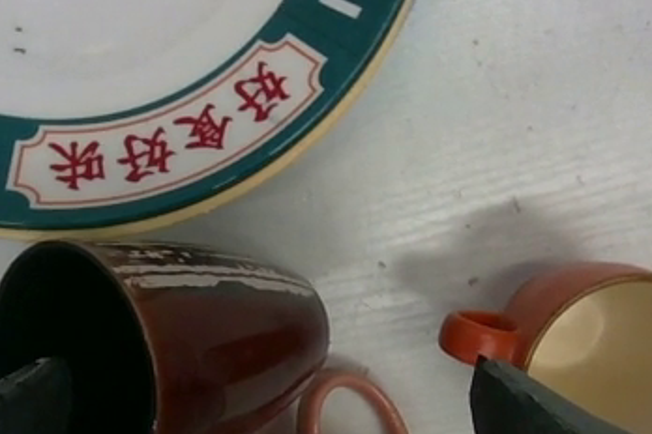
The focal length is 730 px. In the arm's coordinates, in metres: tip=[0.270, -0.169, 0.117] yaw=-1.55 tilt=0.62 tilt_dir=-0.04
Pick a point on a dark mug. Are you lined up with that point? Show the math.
Dark mug: at (190, 345)
Spot straight below the gripper: (262, 346)
Offset right in the picture ≈ -0.016 m
Offset up in the picture ≈ 0.006 m
Picture right, in the arm's axes = (cos(yaw), sin(yaw)) = (cos(-1.55), sin(-1.55)) = (0.021, -1.000)
Picture up, in the arm's axes = (-sin(yaw), cos(yaw)) = (1.000, 0.021)
Move = offset right × picture right + offset up × picture up = -0.016 × (0.021, -1.000) + 0.006 × (1.000, 0.021) = (0.006, 0.016) m
Goal = tip + move = (0.270, -0.169) + (0.006, 0.016) = (0.276, -0.153) m
Distance to move = √(0.006² + 0.016²) = 0.017 m
Lined up (within 0.02 m)? 0.017 < 0.02, so yes
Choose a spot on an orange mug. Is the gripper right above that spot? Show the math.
Orange mug: at (619, 337)
Spot straight below the gripper: (262, 346)
Offset right in the picture ≈ 0.124 m
Offset up in the picture ≈ -0.016 m
Picture right, in the arm's axes = (cos(yaw), sin(yaw)) = (cos(-1.55), sin(-1.55)) = (0.021, -1.000)
Picture up, in the arm's axes = (-sin(yaw), cos(yaw)) = (1.000, 0.021)
Move = offset right × picture right + offset up × picture up = 0.124 × (0.021, -1.000) + (-0.016) × (1.000, 0.021) = (-0.013, -0.124) m
Goal = tip + move = (0.270, -0.169) + (-0.013, -0.124) = (0.257, -0.293) m
Distance to move = √((-0.013)² + (-0.124)²) = 0.125 m
Lined up (within 0.02 m)? 0.125 ≥ 0.02, so no
